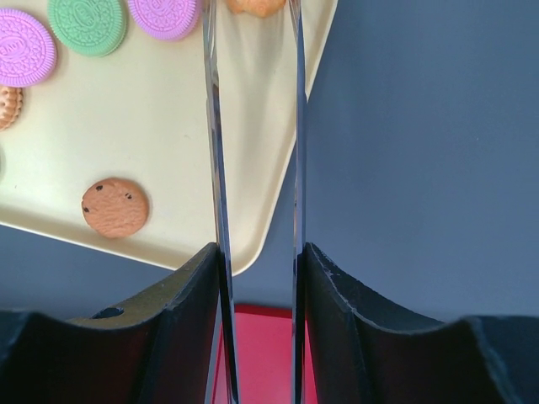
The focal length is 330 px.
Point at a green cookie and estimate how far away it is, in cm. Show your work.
Position in the image: (90, 27)
Endpoints: (51, 28), (125, 28)
Span in pixels = 125 - 51 = 74 px
Physical span ≈ 4.3 cm
Distance from the camera = focal length * physical span / span in pixels = 330 * 4.3 / 74 = 19.2 cm
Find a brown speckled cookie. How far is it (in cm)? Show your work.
Position in the image: (114, 202)
Endpoints: (82, 208), (148, 208)
Span in pixels = 148 - 82 = 66 px
Physical span ≈ 4.4 cm
Distance from the camera = focal length * physical span / span in pixels = 330 * 4.4 / 66 = 22.0 cm
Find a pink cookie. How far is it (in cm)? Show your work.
Position in the image: (167, 20)
Endpoints: (135, 20), (197, 20)
Span in pixels = 197 - 135 = 62 px
Physical span ≈ 3.6 cm
Distance from the camera = focal length * physical span / span in pixels = 330 * 3.6 / 62 = 19.2 cm
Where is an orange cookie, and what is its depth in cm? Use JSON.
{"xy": [10, 94], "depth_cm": 19.9}
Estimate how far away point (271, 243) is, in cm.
23.7
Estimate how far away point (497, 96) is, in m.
0.216
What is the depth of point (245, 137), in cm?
21.8
